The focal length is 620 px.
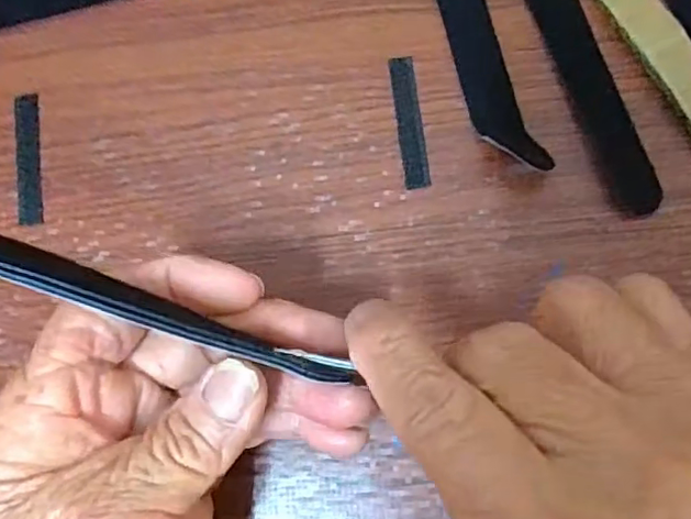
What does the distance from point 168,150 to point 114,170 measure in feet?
0.077

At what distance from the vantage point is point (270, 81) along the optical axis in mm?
259

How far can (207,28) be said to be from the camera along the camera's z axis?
0.875ft

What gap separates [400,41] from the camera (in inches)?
9.90

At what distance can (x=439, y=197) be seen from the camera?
0.241 meters

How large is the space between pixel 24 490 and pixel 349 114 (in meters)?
0.170

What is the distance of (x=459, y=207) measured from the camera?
240 mm

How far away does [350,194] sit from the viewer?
0.246 m

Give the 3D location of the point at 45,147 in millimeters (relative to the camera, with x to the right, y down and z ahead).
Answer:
(-122, -46, 261)

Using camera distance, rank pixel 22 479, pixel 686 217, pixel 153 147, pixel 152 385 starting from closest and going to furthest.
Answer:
pixel 22 479
pixel 152 385
pixel 686 217
pixel 153 147

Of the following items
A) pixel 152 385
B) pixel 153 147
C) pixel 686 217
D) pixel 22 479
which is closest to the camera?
pixel 22 479

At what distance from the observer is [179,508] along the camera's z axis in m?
0.163

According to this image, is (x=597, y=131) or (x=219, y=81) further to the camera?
(x=219, y=81)

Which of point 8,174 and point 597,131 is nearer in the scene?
point 597,131

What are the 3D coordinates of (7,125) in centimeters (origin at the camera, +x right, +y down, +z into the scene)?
(-13.9, -5.5, 26.5)

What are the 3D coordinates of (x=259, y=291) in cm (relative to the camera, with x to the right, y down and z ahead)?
(-2.5, 0.9, 18.4)

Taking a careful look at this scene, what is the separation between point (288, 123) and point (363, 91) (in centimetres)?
3.3

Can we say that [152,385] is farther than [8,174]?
No

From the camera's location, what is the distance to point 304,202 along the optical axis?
248mm

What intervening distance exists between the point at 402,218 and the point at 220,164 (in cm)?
7.7

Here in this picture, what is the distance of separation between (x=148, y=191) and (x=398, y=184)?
0.330 feet

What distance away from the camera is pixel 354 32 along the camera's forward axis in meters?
0.256

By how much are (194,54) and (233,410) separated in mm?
161
